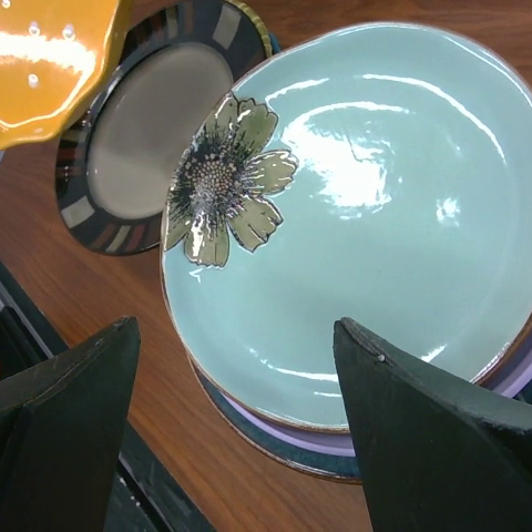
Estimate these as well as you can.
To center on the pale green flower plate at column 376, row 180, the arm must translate right.
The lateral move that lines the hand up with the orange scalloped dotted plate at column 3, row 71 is 0.149 m to the left.
